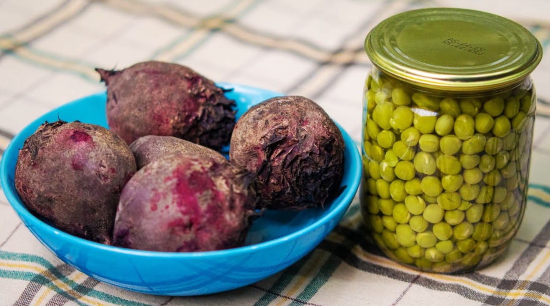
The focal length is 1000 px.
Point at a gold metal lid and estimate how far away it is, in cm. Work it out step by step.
Location: (453, 49)
Endpoints: (364, 44), (541, 56)
Span in the image = √((541 − 364)² + (56 − 44)²) = 177 px
True span ≈ 9.0 cm
Distance from the camera = focal length × true span / span in the image = 1000 × 9.0 / 177 = 50.8 cm
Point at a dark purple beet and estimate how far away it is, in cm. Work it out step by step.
Location: (185, 206)
Endpoints: (116, 217), (256, 195)
Span in the image = √((256 − 116)² + (217 − 195)²) = 142 px
True span ≈ 6.7 cm
Distance from the camera = focal length × true span / span in the image = 1000 × 6.7 / 142 = 47.2 cm
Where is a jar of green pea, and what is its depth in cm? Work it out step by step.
Location: (448, 136)
Endpoints: (436, 271), (456, 10)
Span in the image = √((456 − 436)² + (271 − 10)²) = 262 px
True span ≈ 13.4 cm
Distance from the camera = focal length × true span / span in the image = 1000 × 13.4 / 262 = 51.1 cm
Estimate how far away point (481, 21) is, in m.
0.54
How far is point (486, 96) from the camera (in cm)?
49.2
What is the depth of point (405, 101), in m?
0.50
